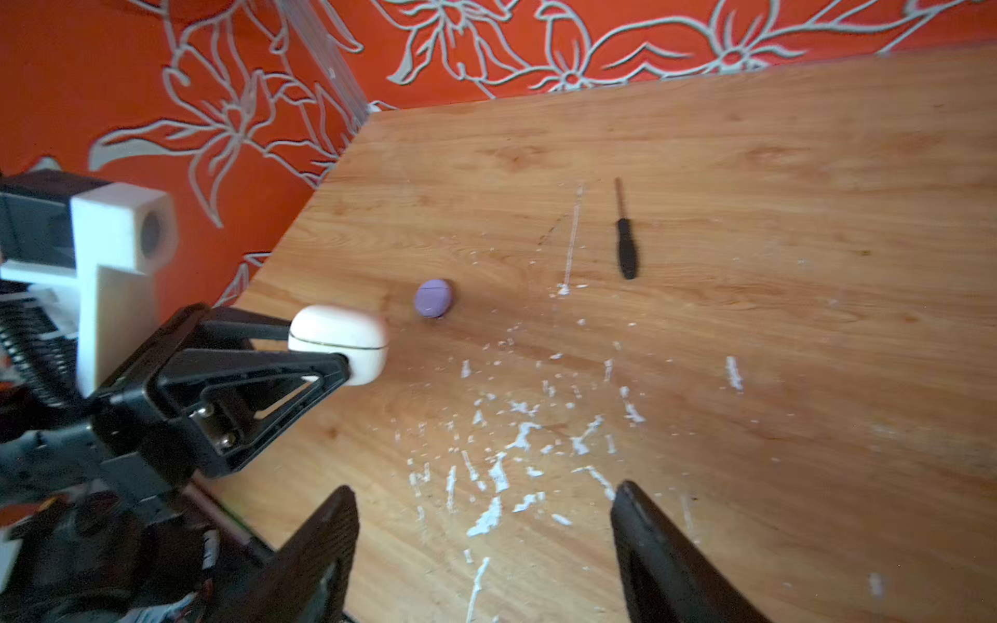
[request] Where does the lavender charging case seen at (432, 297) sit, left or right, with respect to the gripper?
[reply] left
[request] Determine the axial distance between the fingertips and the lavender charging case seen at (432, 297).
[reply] 33.4 centimeters
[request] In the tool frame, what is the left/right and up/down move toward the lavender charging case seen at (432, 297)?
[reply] 6.4 centimeters to the left; 10.7 centimeters down
